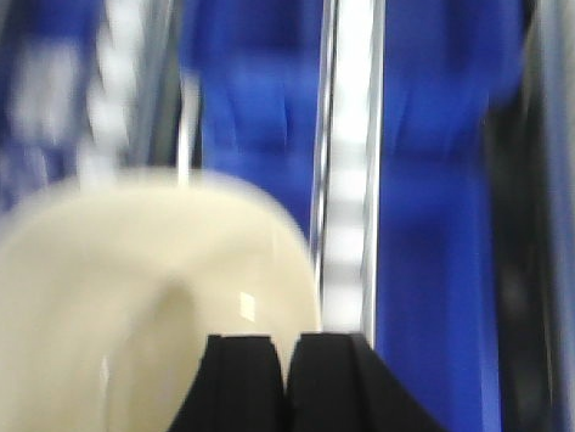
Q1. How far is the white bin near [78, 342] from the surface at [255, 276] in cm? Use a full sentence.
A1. The distance of the white bin near [78, 342] from the surface at [255, 276] is about 10 cm.

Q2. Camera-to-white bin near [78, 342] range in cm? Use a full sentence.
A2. Measured from the camera, the white bin near [78, 342] is 31 cm away.

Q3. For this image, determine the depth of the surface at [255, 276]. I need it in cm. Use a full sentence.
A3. Along the camera's viewing axis, the surface at [255, 276] is 31 cm out.

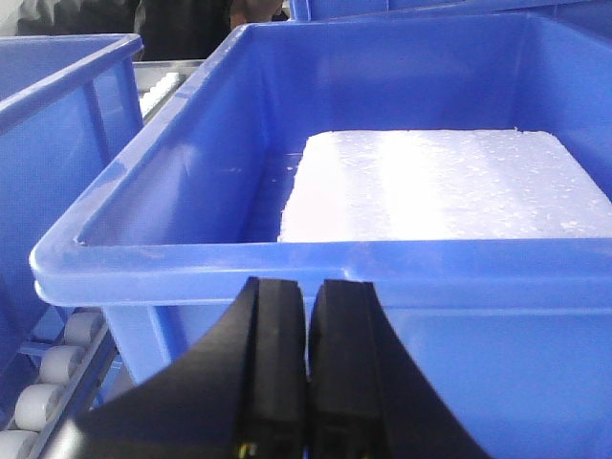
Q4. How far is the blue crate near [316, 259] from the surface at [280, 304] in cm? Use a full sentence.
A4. The distance of the blue crate near [316, 259] from the surface at [280, 304] is about 6 cm.

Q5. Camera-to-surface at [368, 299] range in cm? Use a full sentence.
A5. Measured from the camera, the surface at [368, 299] is 11 cm away.

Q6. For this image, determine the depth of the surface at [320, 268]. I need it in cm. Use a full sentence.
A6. Along the camera's viewing axis, the surface at [320, 268] is 16 cm out.

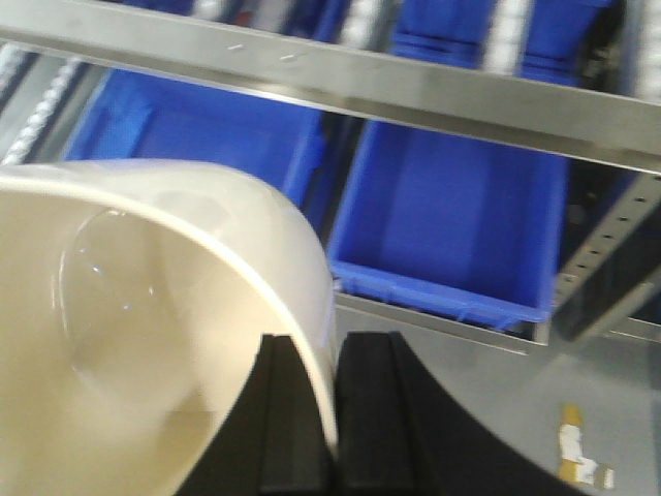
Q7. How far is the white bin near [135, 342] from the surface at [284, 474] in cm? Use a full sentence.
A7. The distance of the white bin near [135, 342] from the surface at [284, 474] is about 11 cm.

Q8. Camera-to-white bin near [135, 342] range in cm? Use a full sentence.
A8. Measured from the camera, the white bin near [135, 342] is 17 cm away.

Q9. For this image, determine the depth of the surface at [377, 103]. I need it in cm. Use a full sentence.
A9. Along the camera's viewing axis, the surface at [377, 103] is 53 cm out.

